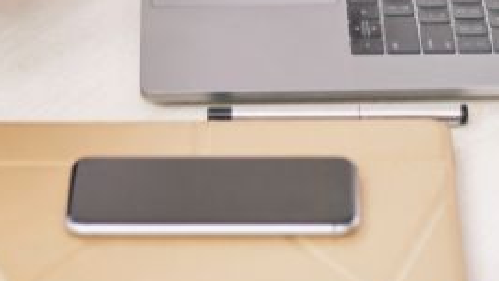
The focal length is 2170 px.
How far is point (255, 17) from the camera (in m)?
1.160
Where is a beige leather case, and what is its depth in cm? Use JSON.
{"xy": [193, 272], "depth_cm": 100.8}
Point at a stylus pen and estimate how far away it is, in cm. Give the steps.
Location: (346, 111)
Edge pixels: (209, 111), (466, 111)
Size in pixels = 466 − 209 = 257 px
Real size ≈ 13.1 cm
Depth = focal length × real size / size in pixels = 2170 × 13.1 / 257 = 110.6 cm
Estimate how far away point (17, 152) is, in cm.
107.1
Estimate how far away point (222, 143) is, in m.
1.078
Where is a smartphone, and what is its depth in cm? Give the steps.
Location: (211, 195)
Edge pixels: (71, 195), (355, 195)
Size in pixels = 355 − 71 = 284 px
Real size ≈ 13.6 cm
Depth = focal length × real size / size in pixels = 2170 × 13.6 / 284 = 103.9 cm
